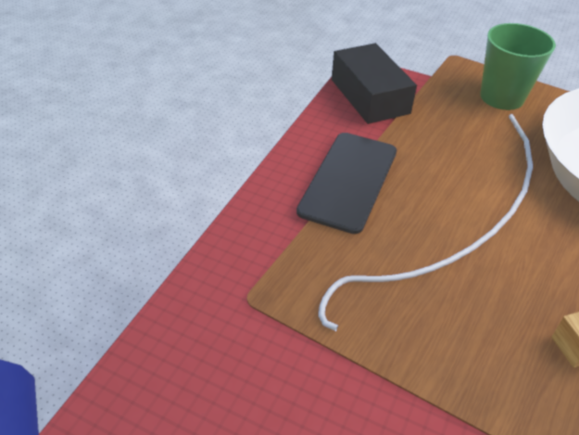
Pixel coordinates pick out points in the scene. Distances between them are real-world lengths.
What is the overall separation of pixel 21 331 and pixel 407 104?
36.88 inches

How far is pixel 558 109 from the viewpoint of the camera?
0.74 metres

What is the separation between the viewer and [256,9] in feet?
7.43

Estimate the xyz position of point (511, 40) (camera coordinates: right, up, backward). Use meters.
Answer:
(0.293, 0.233, -0.799)

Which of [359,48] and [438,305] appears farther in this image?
[359,48]

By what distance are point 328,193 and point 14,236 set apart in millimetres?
1043

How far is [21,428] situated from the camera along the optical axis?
268 millimetres

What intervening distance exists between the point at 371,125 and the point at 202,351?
1.247 ft

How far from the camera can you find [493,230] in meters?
0.64

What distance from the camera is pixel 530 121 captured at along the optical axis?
78.4cm

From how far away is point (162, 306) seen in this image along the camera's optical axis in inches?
22.35

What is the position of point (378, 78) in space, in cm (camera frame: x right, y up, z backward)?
(11.2, 17.4, -76.2)

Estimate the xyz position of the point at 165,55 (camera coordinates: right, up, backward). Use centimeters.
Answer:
(-41.4, 54.1, -202.4)

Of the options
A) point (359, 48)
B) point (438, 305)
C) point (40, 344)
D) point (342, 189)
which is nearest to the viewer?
point (438, 305)

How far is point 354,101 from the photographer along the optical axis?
2.582ft

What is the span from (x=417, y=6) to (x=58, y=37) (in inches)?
51.80

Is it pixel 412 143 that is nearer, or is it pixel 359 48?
pixel 412 143

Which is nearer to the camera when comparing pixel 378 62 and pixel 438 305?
pixel 438 305

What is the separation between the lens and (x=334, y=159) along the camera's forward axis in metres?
0.71

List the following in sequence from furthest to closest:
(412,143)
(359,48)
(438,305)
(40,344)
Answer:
(40,344) → (359,48) → (412,143) → (438,305)

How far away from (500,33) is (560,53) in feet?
4.97

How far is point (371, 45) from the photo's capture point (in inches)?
32.15

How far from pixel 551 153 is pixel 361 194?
220 millimetres
